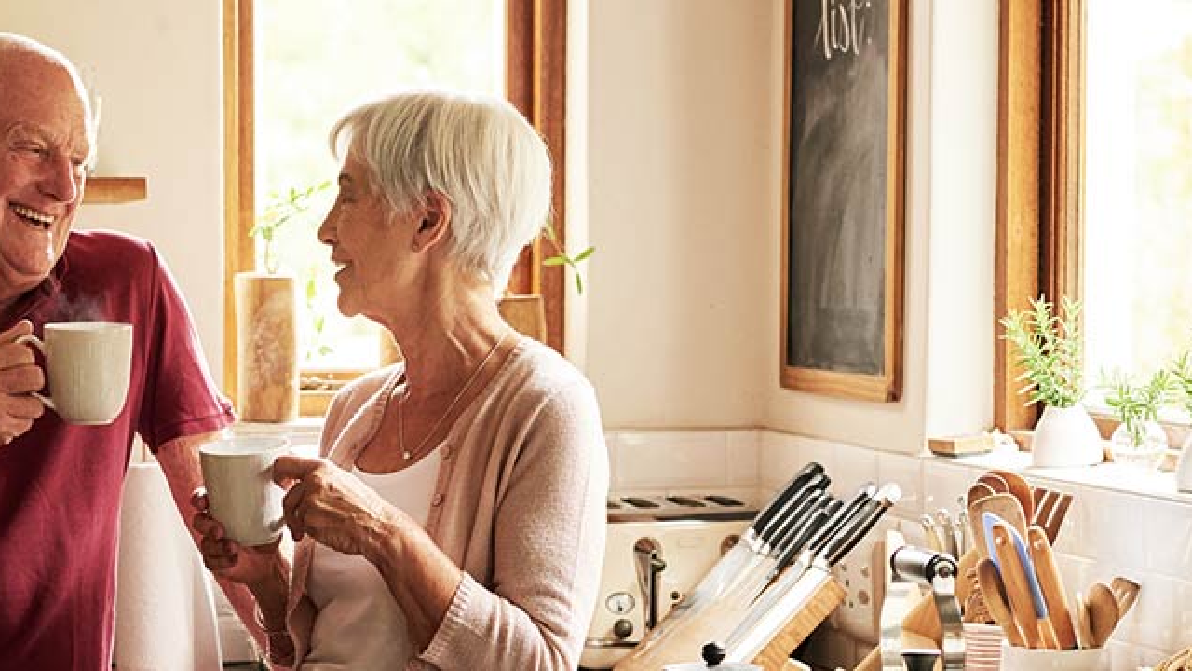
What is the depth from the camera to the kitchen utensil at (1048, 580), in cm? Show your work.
Opposite edges: (1025, 525), (1065, 650)
True size parallel to the image plane ≈ 15.7 cm
Size in the image = √((1065 − 1025)² + (650 − 525)²) = 131 px
Focal length ≈ 2300 px
Depth = focal length × true size ÷ size in the image = 2300 × 15.7 ÷ 131 = 275.6 cm
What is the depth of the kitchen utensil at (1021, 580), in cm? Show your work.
Opposite edges: (996, 514), (1038, 649)
True size parallel to the image plane ≈ 16.9 cm
Size in the image = √((1038 − 996)² + (649 − 514)²) = 141 px
Depth = focal length × true size ÷ size in the image = 2300 × 16.9 ÷ 141 = 275.7 cm
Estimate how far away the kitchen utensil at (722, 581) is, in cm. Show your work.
Opposite edges: (826, 470), (638, 670)
True size parallel to the image plane ≈ 36.5 cm
Size in the image = √((826 − 638)² + (670 − 470)²) = 274 px
Depth = focal length × true size ÷ size in the image = 2300 × 36.5 ÷ 274 = 306.4 cm
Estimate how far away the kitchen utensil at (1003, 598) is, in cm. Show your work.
Opposite edges: (983, 558), (1028, 645)
True size parallel to the image plane ≈ 11.8 cm
Size in the image = √((1028 − 983)² + (645 − 558)²) = 98 px
Depth = focal length × true size ÷ size in the image = 2300 × 11.8 ÷ 98 = 276.9 cm
